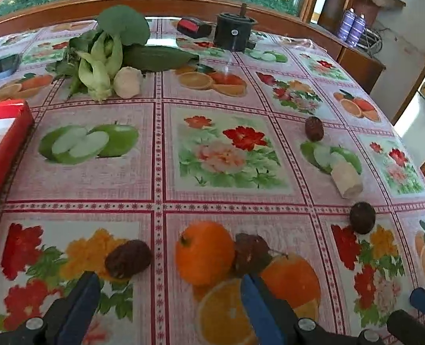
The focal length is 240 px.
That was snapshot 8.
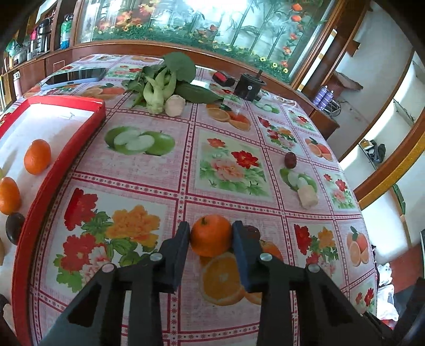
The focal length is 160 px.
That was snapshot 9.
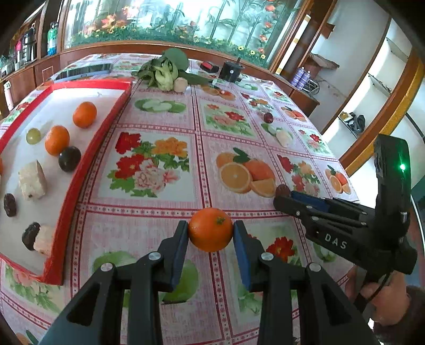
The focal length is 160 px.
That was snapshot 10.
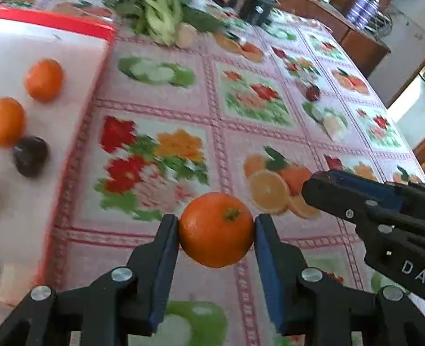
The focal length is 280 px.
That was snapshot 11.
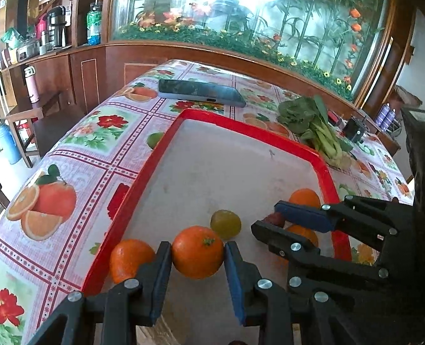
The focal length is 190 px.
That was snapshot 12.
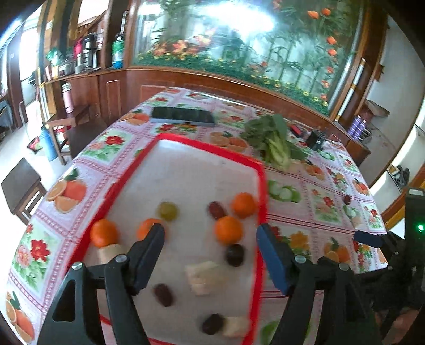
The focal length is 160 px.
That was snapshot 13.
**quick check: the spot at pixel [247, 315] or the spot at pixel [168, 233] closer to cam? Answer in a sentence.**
Of the two, the spot at pixel [247, 315] and the spot at pixel [168, 233], the one nearest the camera is the spot at pixel [247, 315].

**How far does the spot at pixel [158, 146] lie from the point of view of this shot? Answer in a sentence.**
By my estimate, the spot at pixel [158, 146] is 29 cm from the camera.

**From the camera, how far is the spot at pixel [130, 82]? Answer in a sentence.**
In this image, the depth of the spot at pixel [130, 82] is roughly 102 cm.

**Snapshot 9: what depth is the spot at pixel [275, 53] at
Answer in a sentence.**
The spot at pixel [275, 53] sits 89 cm from the camera.

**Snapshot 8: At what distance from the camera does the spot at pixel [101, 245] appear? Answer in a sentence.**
The depth of the spot at pixel [101, 245] is 13 cm.

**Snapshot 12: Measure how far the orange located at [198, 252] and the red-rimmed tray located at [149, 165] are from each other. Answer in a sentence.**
The orange located at [198, 252] and the red-rimmed tray located at [149, 165] sit about 9 cm from each other.

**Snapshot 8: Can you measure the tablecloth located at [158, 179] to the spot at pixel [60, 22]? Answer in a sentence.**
distance from the tablecloth located at [158, 179] to the spot at pixel [60, 22] is roughly 114 cm

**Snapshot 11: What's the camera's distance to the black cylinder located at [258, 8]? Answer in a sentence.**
The black cylinder located at [258, 8] appears at a camera distance of 45 cm.

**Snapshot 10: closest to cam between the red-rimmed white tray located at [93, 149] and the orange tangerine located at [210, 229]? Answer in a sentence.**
Comparing the red-rimmed white tray located at [93, 149] with the orange tangerine located at [210, 229], the nearer to the camera is the orange tangerine.

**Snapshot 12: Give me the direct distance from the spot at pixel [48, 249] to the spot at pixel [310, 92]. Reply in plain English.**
Straight-line distance, the spot at pixel [48, 249] to the spot at pixel [310, 92]: 140 cm.

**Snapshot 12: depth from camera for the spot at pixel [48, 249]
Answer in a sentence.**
Looking through the camera, the spot at pixel [48, 249] is about 10 cm away.

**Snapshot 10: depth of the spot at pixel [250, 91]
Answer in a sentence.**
The distance from the camera to the spot at pixel [250, 91] is 43 cm.

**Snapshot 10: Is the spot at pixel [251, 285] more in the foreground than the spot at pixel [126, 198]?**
Yes

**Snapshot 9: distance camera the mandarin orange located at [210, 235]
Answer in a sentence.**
The depth at the mandarin orange located at [210, 235] is 11 cm.

